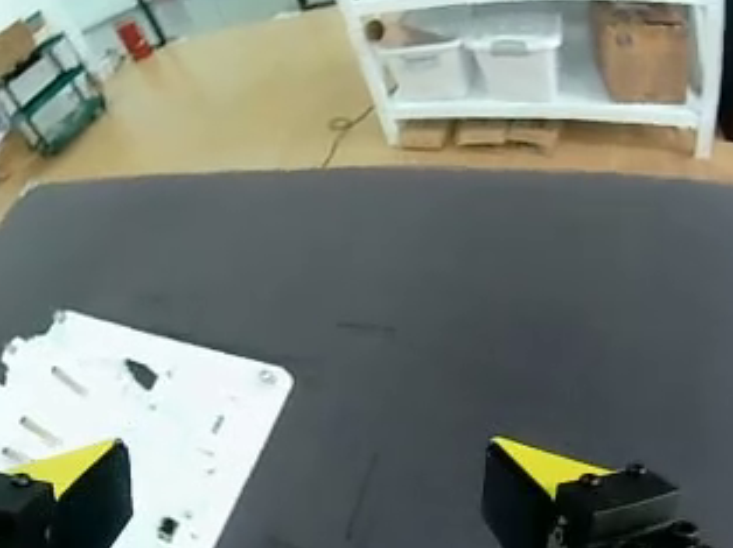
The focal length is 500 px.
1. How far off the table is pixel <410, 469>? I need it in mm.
0
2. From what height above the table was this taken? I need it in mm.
286
